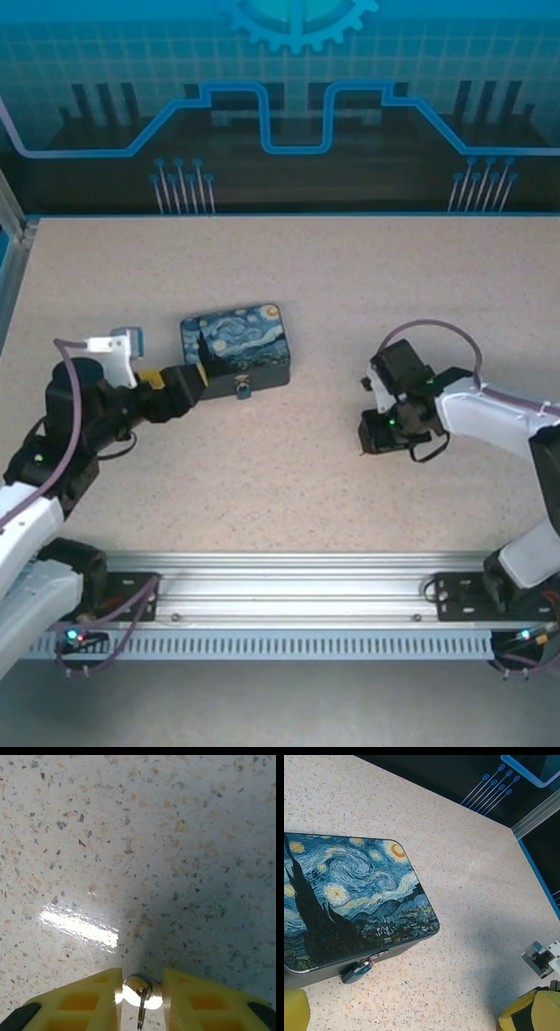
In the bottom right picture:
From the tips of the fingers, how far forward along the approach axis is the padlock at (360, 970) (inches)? 5.4 inches
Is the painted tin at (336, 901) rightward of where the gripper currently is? no
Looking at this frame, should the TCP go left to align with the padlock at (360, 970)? yes
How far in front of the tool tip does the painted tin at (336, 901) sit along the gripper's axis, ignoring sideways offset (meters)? 0.139 meters
